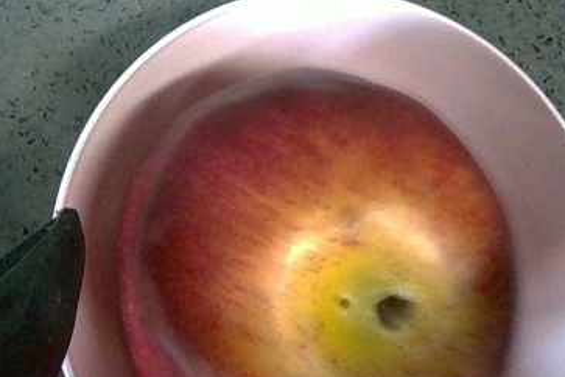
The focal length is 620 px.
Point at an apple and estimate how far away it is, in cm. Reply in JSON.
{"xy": [319, 284], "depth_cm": 10.2}
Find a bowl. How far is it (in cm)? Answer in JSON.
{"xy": [394, 42], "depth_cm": 13.5}
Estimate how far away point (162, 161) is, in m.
0.13
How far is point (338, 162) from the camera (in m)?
0.12
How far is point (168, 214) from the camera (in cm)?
11.6
